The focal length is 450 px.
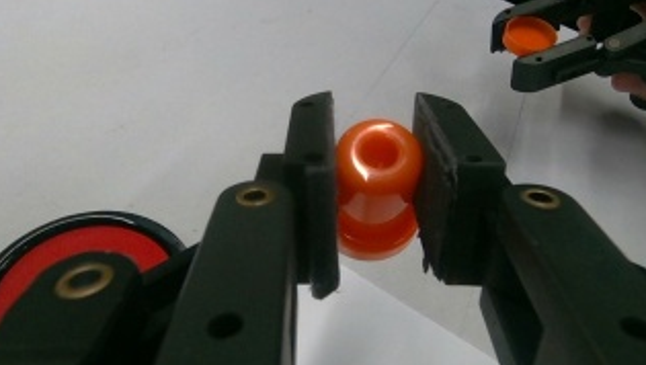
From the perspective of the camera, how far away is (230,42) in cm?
27.1

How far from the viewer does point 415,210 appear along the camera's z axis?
0.103 metres

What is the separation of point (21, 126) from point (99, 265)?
17.3 cm

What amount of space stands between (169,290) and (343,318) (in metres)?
0.114

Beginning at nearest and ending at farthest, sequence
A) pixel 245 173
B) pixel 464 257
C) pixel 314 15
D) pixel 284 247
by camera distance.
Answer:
1. pixel 284 247
2. pixel 464 257
3. pixel 245 173
4. pixel 314 15

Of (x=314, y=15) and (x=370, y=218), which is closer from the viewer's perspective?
(x=370, y=218)

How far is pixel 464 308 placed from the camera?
19.0 centimetres

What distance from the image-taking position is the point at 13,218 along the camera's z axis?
173 millimetres

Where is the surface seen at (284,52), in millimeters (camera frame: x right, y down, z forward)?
(-24, -81, 276)

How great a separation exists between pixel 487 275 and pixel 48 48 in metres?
0.244

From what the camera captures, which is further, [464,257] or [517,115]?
[517,115]

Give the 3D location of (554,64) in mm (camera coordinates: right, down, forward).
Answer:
(117, -59, 217)

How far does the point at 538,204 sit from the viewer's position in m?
0.073

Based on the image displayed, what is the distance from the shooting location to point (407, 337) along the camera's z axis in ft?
0.580

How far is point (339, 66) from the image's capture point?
28.0 centimetres

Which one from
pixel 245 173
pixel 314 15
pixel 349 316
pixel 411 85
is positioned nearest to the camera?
pixel 349 316

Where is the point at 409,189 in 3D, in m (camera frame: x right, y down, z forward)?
(0.019, 0.002, 0.099)

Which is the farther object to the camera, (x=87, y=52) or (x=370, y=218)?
(x=87, y=52)

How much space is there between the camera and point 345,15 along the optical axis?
32.2 centimetres

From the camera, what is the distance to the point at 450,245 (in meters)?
0.084

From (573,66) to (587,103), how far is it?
127 millimetres

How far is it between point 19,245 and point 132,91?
0.099 meters

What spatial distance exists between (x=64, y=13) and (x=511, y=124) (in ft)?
0.902
